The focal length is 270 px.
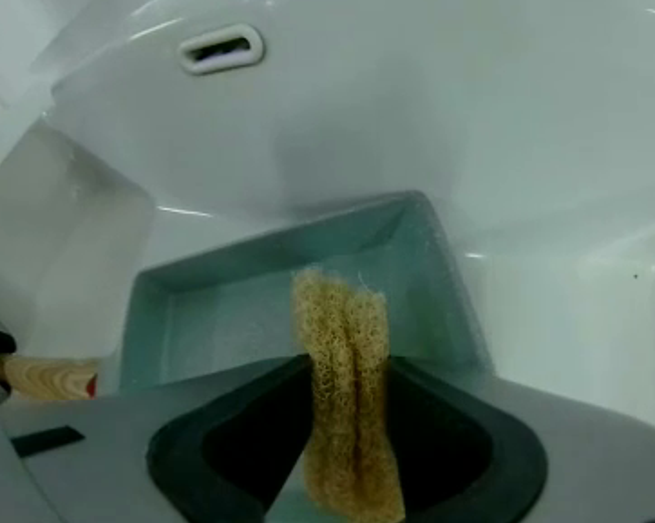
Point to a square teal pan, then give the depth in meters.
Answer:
(221,301), 0.182 meters

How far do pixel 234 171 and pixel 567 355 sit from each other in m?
0.221

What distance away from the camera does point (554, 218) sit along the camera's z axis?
106mm

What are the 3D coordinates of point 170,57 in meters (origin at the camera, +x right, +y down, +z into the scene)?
(-0.086, -0.105, 0.111)

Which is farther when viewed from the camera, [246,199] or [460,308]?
[246,199]

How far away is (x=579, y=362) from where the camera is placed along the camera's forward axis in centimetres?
10.6

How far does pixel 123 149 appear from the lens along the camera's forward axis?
19.6cm

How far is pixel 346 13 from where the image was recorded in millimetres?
73

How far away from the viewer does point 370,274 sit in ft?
0.509

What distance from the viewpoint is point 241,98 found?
0.392ft

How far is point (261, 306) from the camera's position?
17.2cm

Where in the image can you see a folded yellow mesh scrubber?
(350, 386)

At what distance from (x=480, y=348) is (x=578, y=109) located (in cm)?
9.7

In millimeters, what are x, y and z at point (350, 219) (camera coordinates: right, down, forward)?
(12, -22, 140)

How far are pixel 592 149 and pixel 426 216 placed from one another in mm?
78

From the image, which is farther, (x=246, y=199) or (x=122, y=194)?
(x=122, y=194)

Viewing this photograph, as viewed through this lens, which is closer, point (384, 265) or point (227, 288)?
point (384, 265)

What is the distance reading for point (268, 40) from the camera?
91mm

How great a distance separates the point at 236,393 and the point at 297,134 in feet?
0.373
